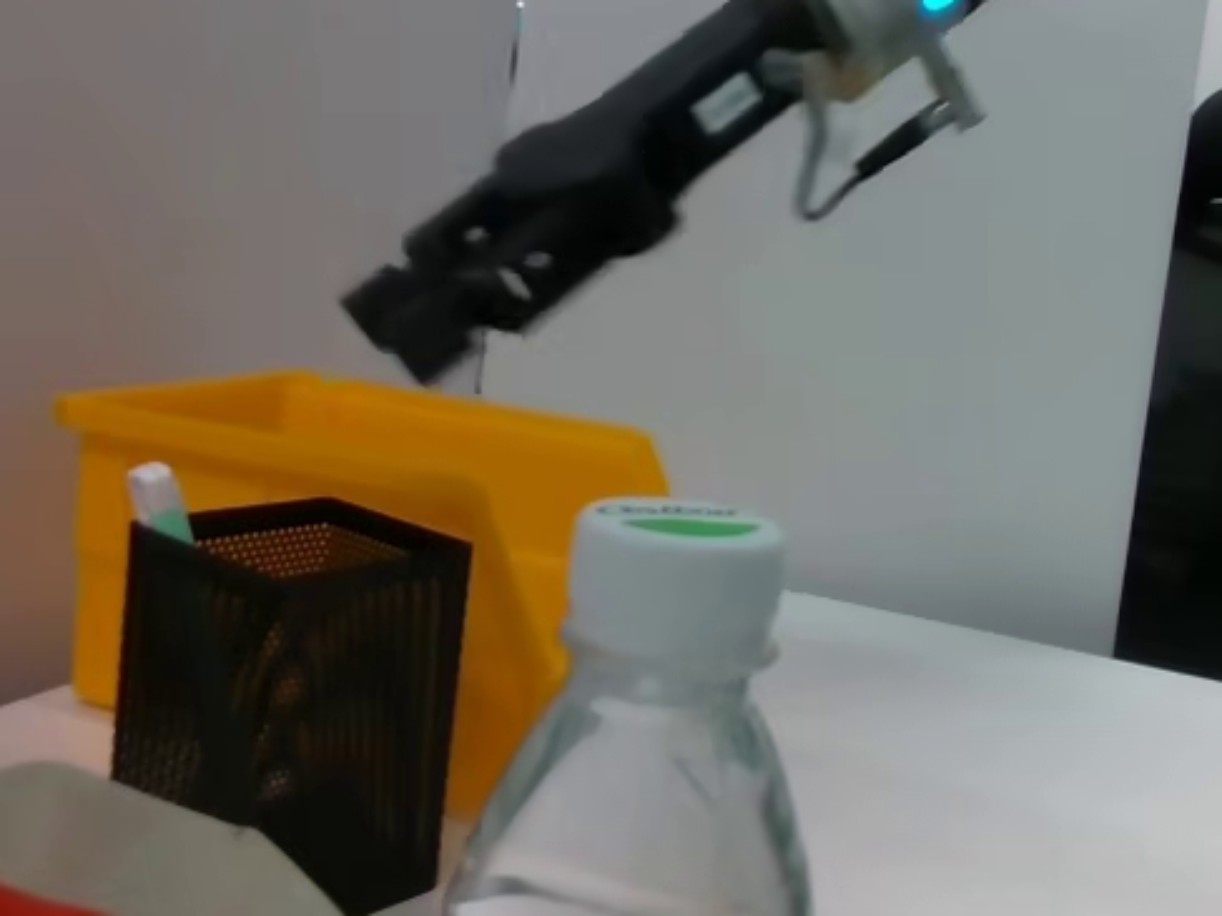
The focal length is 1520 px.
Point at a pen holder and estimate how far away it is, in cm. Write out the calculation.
Position in the image: (287, 683)
Edge pixels: (120, 683), (452, 719)
Apparent size = sqrt((452 - 120)**2 + (719 - 683)**2) = 334 px
True size ~ 9.5 cm
Distance = focal length * true size / apparent size = 1520 * 9.5 / 334 = 43.2 cm
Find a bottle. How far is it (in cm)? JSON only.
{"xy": [643, 804], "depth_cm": 21.0}
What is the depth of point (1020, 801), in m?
0.600
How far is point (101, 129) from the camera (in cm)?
63.4
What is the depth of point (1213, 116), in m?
2.283
